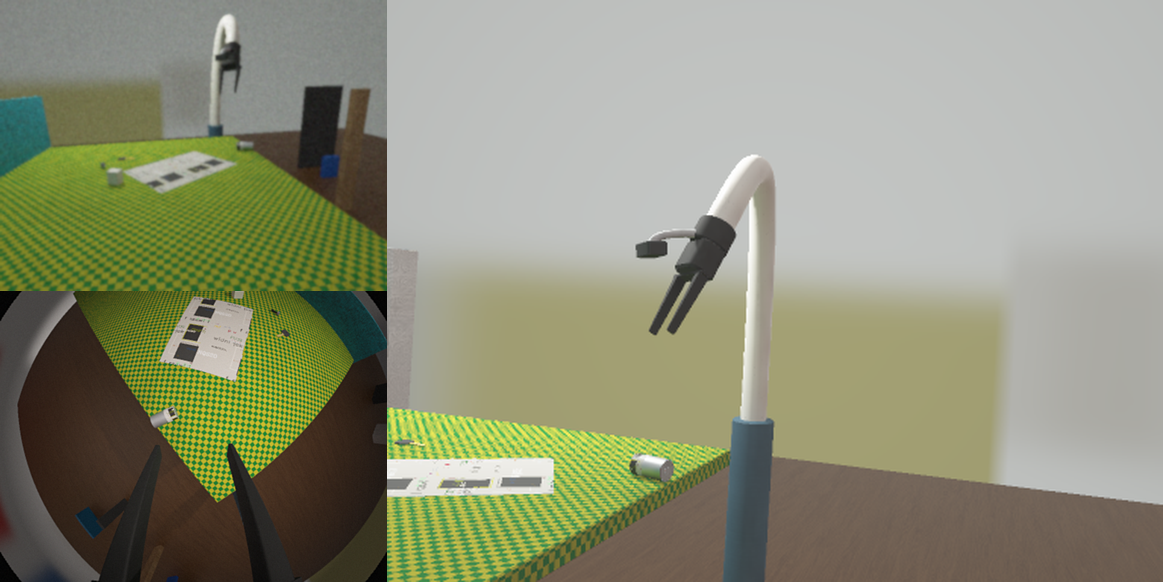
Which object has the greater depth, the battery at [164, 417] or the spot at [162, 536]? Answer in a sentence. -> The farther one is the spot at [162, 536].
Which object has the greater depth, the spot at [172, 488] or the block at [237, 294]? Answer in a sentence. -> The farther one is the spot at [172, 488].
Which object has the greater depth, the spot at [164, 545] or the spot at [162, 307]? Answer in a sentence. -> The farther one is the spot at [164, 545].
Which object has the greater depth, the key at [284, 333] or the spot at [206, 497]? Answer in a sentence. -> The farther one is the spot at [206, 497].
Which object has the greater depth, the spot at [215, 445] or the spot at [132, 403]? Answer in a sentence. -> The farther one is the spot at [132, 403].
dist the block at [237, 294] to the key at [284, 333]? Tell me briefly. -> Around 20.7 centimetres.
